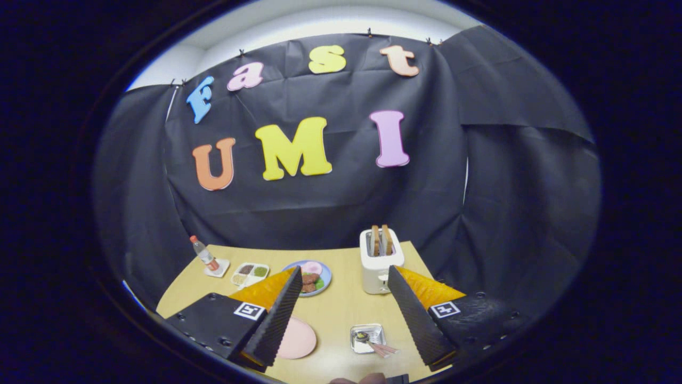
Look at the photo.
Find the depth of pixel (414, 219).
0.821 m
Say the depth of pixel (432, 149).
0.711 m
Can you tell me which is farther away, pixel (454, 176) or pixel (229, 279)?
pixel (454, 176)
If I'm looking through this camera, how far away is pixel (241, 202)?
0.785 m
